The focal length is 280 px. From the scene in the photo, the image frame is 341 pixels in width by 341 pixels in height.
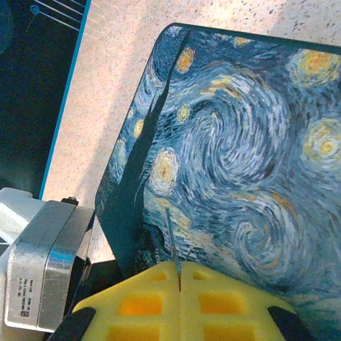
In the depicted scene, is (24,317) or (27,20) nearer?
(24,317)

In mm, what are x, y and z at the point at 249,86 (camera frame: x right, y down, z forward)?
(28, -30, 98)

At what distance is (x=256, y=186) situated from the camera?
9.0cm

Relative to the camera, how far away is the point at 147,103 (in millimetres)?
157

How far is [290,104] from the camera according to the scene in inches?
3.30

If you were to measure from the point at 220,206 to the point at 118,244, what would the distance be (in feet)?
0.260

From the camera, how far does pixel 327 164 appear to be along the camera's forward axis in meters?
0.072

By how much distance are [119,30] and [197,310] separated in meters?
0.451

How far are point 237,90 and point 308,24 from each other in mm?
108

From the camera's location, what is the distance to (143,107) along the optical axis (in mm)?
160

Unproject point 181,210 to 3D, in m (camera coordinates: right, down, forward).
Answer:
(0.005, 0.017, 0.119)

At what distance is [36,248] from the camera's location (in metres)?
0.105

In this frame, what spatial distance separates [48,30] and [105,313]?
0.720 m

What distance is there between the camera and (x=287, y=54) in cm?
8.7

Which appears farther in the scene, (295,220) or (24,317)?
(24,317)

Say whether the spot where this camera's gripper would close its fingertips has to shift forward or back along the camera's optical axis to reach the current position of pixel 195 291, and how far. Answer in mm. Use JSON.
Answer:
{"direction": "back", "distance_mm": 23}

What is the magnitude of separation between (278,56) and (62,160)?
0.524 m

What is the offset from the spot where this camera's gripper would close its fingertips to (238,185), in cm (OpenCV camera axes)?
(2.0, -3.0, 0.3)

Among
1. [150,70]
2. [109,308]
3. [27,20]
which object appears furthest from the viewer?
[27,20]

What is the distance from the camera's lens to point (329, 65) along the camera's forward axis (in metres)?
0.076

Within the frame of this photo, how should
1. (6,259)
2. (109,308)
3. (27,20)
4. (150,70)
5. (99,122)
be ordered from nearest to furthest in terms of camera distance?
(109,308) → (6,259) → (150,70) → (99,122) → (27,20)

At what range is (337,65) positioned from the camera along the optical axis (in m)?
0.074

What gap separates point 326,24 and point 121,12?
1.185 ft

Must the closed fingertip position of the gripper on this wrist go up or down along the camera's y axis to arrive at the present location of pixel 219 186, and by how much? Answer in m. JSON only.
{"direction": "up", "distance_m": 0.030}

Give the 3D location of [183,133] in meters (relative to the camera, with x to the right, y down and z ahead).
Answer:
(0.006, -0.017, 0.126)

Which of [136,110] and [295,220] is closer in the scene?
[295,220]

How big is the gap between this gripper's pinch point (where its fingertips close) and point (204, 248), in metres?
0.017
